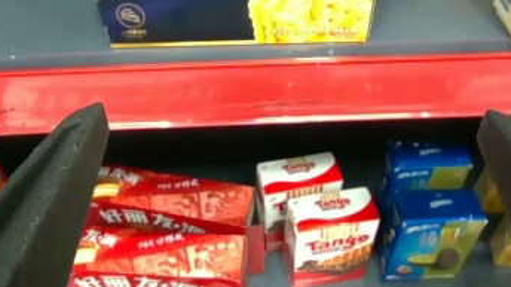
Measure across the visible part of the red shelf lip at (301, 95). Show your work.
Real size ≈ 4.4 cm
Edges: (300, 58), (303, 120)
Apparent size = √((303 - 300)² + (120 - 58)²) = 62 px
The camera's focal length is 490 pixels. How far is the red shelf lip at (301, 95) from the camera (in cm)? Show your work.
Distance = focal length × real size / apparent size = 490 × 4.4 / 62 = 34.8 cm
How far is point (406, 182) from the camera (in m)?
0.54
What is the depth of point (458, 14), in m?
0.35
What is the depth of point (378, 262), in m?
0.60
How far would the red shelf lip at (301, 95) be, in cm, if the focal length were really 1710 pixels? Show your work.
Distance = focal length × real size / apparent size = 1710 × 4.4 / 62 = 121.4 cm
